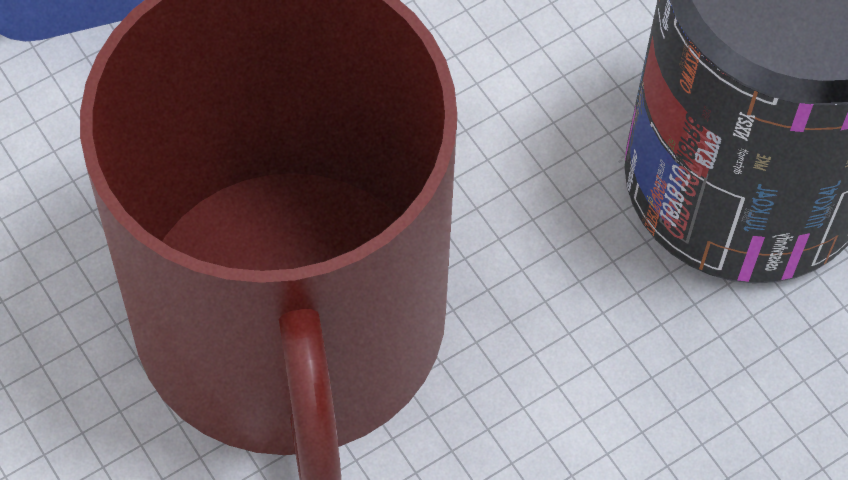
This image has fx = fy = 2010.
(1) Say whether the mug seen at 277,187 is located less than 1.2 m from the camera that shot this. Answer in JSON.
Solution: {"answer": true}
(2) Say whether the spot at 407,123 is located less than 0.96 m from the camera that shot this. Answer in JSON.
Solution: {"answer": true}
(3) Say whether the spot at 123,9 is located less than 0.4 m from the camera that shot this. Answer in JSON.
Solution: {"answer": false}
(4) Say whether the spot at 435,243 is located less than 0.7 m from the camera that shot this. Answer in JSON.
Solution: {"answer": true}
(5) Say whether the spot at 258,221 is located less than 0.81 m from the camera that shot this. Answer in JSON.
Solution: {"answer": true}
(6) Say whether the spot at 694,77 is located less than 1 m from the camera that shot this. Answer in JSON.
Solution: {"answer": true}
